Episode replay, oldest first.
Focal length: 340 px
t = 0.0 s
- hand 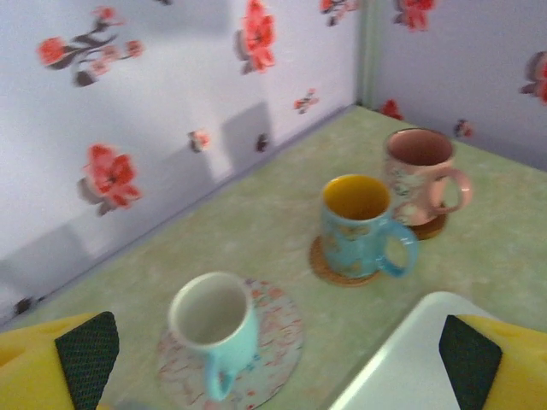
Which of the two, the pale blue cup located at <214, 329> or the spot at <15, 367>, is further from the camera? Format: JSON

{"estimate": "pale blue cup located at <214, 329>"}

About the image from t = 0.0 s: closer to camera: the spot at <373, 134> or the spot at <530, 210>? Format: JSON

{"estimate": "spot at <530, 210>"}

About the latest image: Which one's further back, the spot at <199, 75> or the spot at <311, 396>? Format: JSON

{"estimate": "spot at <199, 75>"}

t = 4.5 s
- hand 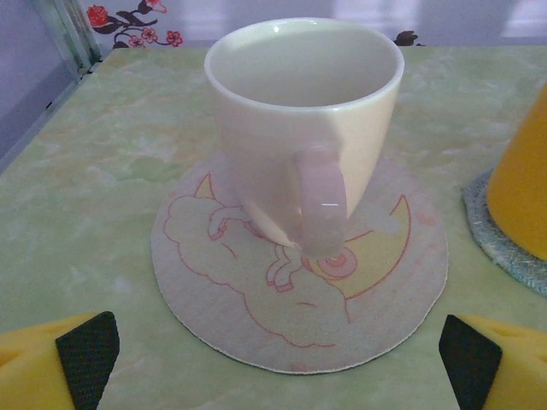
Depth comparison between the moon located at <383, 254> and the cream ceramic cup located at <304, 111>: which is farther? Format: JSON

{"estimate": "moon"}

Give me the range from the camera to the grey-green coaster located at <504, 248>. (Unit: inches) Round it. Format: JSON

{"estimate_in": 7}

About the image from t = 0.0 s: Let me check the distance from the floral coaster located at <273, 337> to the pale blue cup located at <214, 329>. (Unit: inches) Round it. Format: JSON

{"estimate_in": 3}

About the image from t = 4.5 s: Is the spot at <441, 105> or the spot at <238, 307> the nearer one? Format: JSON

{"estimate": "spot at <238, 307>"}

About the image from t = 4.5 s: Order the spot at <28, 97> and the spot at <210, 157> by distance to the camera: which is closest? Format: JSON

{"estimate": "spot at <210, 157>"}

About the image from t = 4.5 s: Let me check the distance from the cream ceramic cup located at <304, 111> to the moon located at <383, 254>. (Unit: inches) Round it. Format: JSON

{"estimate_in": 4}

